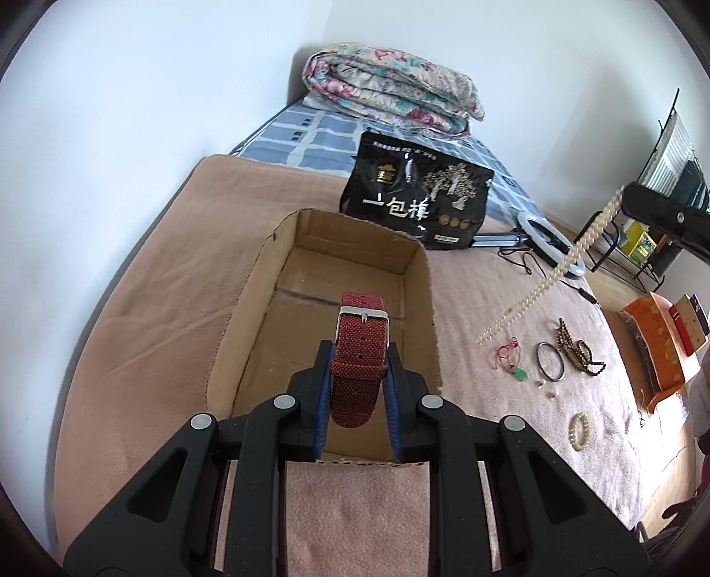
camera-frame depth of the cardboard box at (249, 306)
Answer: roughly 9.2 inches
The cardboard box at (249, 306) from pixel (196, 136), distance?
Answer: roughly 14.6 inches
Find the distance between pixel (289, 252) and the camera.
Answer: roughly 13.3 inches
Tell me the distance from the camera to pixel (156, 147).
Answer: roughly 11.1 inches
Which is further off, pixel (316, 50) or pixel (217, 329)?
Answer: pixel (316, 50)
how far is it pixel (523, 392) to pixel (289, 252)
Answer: roughly 14.1 inches
